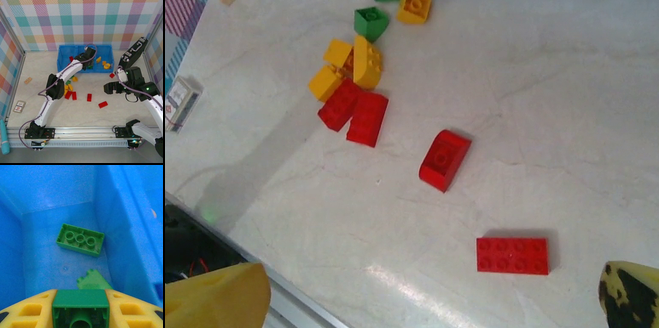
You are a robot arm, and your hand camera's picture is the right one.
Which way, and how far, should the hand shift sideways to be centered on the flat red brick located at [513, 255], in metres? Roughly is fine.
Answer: right 0.08 m
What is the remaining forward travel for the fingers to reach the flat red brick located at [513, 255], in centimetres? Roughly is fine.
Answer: approximately 16 cm
